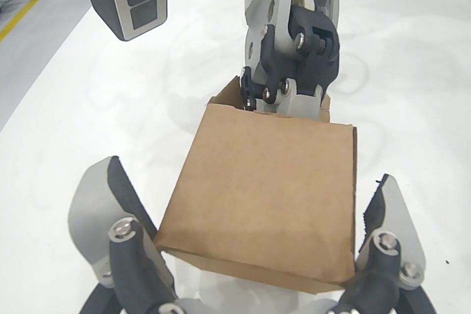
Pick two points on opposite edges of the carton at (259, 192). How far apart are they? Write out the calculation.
Physical span: about 7.9 cm
Endpoints: (175, 188), (355, 197)
Span in pixels = sqrt((355 - 175)^2 + (197 - 188)^2) = 180 px
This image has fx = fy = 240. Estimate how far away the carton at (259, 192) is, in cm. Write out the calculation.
Depth = focal length * physical span / span in pixels = 240 * 7.9 / 180 = 10.5 cm
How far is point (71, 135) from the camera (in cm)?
22.0
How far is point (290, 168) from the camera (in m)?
0.108
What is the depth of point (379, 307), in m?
0.066
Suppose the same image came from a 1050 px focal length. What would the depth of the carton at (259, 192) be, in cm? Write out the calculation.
Depth = focal length * physical span / span in pixels = 1050 * 7.9 / 180 = 46.1 cm
